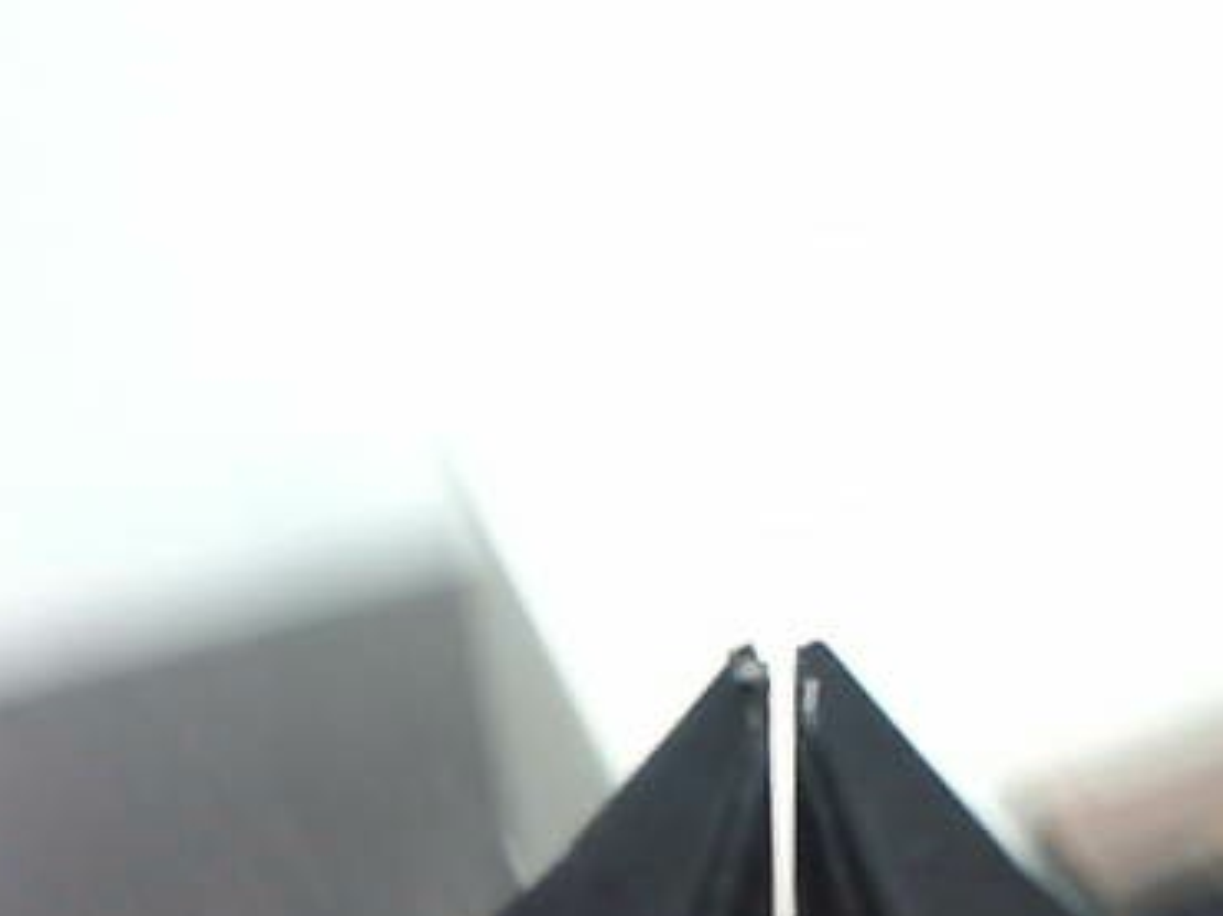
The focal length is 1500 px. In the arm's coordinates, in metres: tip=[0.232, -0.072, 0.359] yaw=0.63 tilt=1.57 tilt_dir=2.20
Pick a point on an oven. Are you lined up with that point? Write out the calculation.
Oven: pixel (1092, 524)
Going straight down, the gripper lands: below the picture
Error right in the picture ≈ 0.073 m
Error up in the picture ≈ 0.246 m
Picture right, in the arm's axes = (cos(yaw), sin(yaw)) = (cos(0.63), sin(0.63)) = (0.808, 0.589)
Picture up, in the arm's axes = (-sin(yaw), cos(yaw)) = (-0.589, 0.808)
Move = error right · picture right + error up · picture up = 0.073 · (0.808, 0.589) + 0.246 · (-0.589, 0.808) = (-0.086, 0.242) m
Goal = tip + move = (0.232, -0.072) + (-0.086, 0.242) = (0.146, 0.170) m
Length of the move = √((-0.086)² + 0.242²) = 0.257 m
Lined up (within 0.02 m)? 0.257 ≥ 0.02, so no
